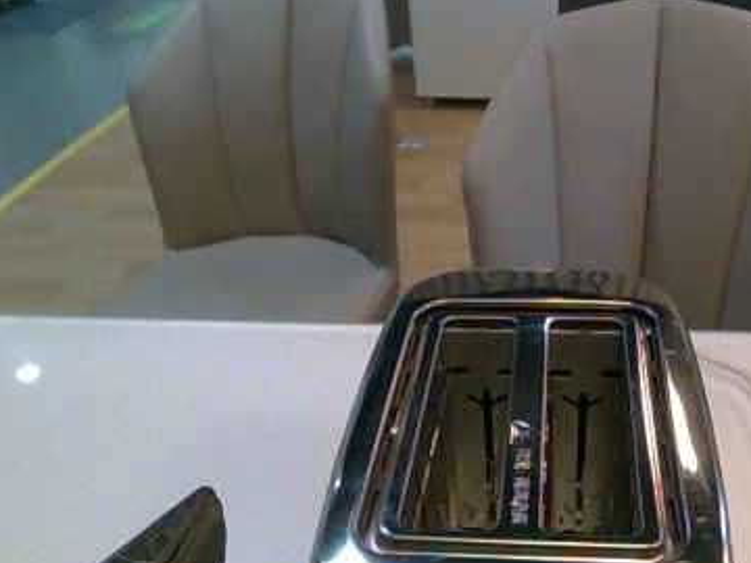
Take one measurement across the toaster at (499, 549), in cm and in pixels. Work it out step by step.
Actual span ~ 14.8 cm
Opposite edges: (316, 549), (729, 549)
Span in pixels = 729 - 316 = 413 px
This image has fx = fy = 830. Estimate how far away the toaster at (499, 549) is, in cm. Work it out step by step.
Depth = focal length * actual span / span in pixels = 830 * 14.8 / 413 = 29.7 cm
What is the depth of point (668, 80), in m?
1.032
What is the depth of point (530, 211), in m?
1.086
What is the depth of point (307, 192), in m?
1.473
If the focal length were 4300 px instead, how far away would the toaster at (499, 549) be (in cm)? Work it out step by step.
Depth = focal length * actual span / span in pixels = 4300 * 14.8 / 413 = 154.1 cm
